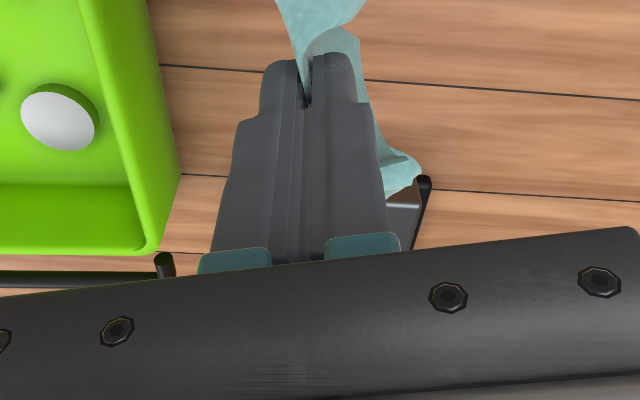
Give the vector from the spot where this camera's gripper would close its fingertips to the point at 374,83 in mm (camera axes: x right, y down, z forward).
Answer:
(54, -82, 331)

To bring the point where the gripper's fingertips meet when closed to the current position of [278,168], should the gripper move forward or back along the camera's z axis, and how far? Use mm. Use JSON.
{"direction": "back", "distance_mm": 46}

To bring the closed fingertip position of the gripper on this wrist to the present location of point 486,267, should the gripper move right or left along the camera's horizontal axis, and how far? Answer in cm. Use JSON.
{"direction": "right", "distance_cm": 2.3}

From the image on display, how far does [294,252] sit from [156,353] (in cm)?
3.1

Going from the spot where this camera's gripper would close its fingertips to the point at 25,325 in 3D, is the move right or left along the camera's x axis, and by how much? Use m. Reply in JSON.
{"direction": "left", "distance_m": 0.039}

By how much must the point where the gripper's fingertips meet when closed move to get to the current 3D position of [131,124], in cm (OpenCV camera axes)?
(-14.5, -2.9, 24.1)

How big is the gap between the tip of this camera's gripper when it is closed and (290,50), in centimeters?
32.7

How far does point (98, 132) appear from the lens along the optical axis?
50.1 centimetres

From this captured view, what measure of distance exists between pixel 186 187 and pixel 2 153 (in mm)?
186

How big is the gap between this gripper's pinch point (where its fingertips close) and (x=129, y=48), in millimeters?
288

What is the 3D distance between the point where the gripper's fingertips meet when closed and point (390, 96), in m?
0.355

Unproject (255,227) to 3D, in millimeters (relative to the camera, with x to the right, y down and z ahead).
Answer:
(-12, 5, 91)

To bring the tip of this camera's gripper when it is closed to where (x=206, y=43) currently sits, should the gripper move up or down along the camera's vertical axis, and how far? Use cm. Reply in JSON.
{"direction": "up", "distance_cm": 11.1}

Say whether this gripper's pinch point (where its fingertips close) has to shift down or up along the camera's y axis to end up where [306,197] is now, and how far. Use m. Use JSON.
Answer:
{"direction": "down", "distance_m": 0.030}

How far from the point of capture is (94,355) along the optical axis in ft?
0.210

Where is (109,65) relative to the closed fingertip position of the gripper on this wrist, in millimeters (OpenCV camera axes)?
(-146, -64, 200)

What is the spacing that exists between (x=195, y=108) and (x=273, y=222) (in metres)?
0.433

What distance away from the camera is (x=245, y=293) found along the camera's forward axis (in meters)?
0.068

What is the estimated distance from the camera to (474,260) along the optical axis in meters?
0.065

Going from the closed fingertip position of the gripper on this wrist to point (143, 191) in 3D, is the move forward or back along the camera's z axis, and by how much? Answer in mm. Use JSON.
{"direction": "forward", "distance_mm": 277}
